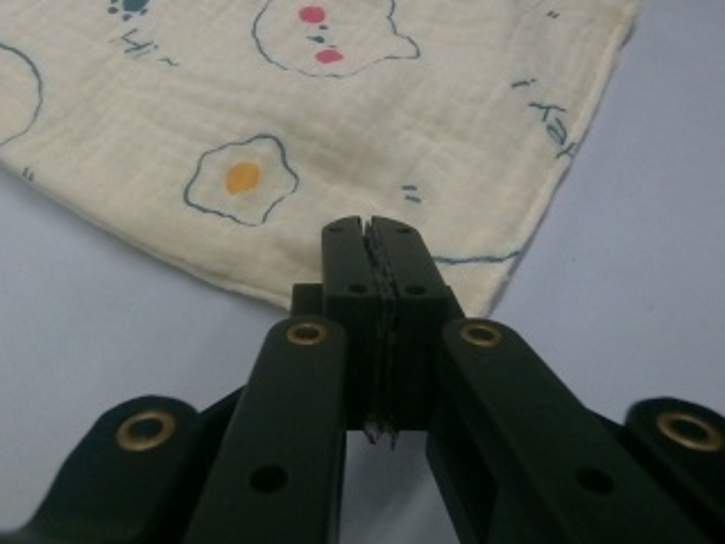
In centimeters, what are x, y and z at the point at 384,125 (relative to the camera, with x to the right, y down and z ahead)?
(0.5, -3.9, 13.3)

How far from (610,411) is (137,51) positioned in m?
0.17

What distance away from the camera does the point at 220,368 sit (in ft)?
0.35

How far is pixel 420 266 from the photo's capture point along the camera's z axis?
0.09 metres

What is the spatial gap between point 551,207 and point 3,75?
6.52 inches

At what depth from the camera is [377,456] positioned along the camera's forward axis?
94 mm

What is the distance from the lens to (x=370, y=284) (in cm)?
8.5

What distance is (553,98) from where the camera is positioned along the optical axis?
0.15 m

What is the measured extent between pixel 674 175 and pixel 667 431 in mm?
104

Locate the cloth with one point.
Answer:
[306,103]

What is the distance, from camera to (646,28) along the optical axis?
6.77 inches

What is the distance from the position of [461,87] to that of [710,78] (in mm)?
81

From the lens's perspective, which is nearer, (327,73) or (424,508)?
(424,508)

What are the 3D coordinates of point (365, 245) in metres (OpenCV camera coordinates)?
(0.000, -0.005, 0.101)

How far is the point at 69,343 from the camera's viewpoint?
10.9 centimetres

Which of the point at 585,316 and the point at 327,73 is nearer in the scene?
the point at 585,316

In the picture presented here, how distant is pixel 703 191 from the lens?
138 mm

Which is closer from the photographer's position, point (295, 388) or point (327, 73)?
point (295, 388)
